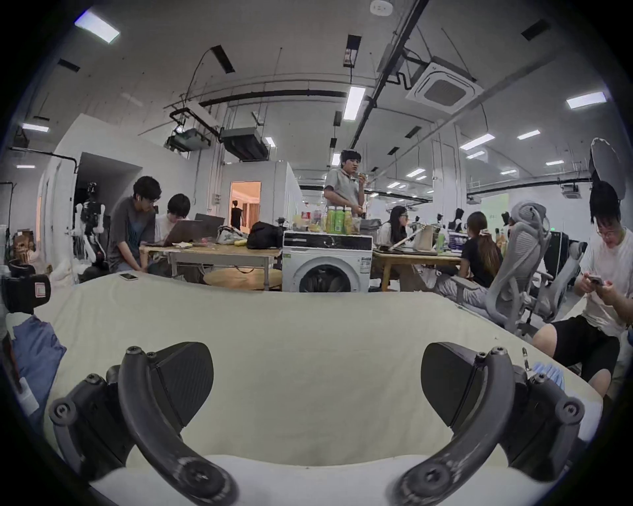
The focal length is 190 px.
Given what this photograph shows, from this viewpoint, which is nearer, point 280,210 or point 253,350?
point 253,350

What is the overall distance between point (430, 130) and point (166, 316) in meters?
8.071

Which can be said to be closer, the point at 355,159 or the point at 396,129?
the point at 355,159

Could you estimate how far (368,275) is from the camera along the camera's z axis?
1.212 metres

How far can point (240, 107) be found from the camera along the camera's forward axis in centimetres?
463.7

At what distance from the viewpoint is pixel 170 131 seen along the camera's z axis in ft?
11.877

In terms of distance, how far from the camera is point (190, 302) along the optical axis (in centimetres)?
61.9

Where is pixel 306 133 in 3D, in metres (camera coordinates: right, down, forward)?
(-0.394, -4.845, 6.567)

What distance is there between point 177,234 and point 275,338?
3.247ft

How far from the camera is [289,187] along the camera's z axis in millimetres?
6376

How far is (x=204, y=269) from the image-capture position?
1539 millimetres

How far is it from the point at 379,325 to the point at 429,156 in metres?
7.764

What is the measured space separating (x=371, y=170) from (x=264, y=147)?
5.083 m

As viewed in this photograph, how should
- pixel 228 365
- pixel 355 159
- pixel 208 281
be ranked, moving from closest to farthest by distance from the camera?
pixel 228 365 < pixel 208 281 < pixel 355 159

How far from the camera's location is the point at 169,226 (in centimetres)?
134.5

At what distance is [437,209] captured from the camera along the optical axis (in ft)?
17.616

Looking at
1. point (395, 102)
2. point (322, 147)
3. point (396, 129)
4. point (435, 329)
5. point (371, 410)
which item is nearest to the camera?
point (371, 410)

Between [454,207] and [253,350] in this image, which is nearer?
[253,350]

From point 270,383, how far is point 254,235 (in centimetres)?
93.3

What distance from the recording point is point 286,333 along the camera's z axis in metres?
0.507

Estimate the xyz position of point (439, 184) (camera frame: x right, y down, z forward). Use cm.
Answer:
(416.3, -233.3, 521.1)

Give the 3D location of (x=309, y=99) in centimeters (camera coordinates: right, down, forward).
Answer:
(-23.4, -483.3, 458.7)

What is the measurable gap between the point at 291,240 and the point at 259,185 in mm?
5379
